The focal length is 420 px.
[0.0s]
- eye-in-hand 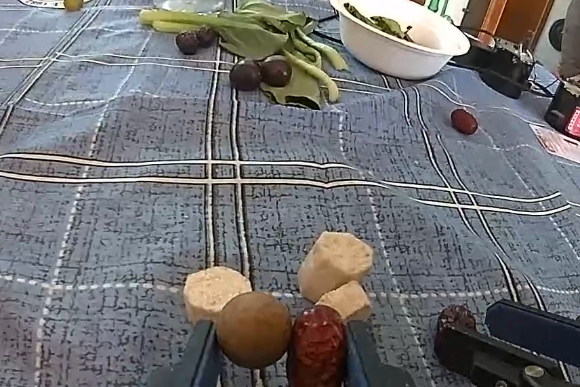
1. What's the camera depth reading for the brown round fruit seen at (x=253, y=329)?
roughly 0.108 meters
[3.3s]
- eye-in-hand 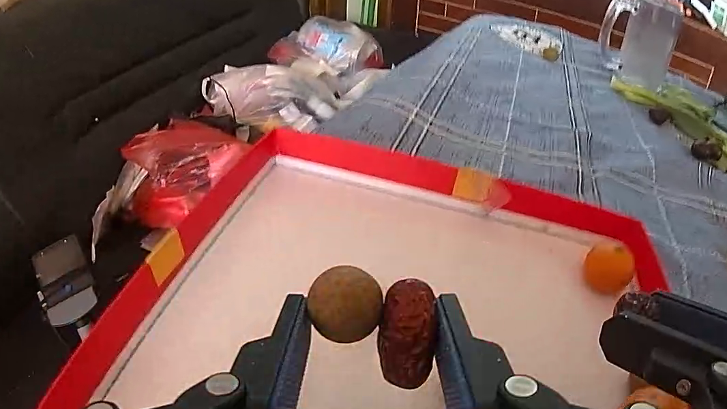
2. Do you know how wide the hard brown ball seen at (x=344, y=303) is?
roughly 0.020 meters
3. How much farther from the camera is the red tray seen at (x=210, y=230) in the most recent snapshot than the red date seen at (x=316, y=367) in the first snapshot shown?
0.112 meters
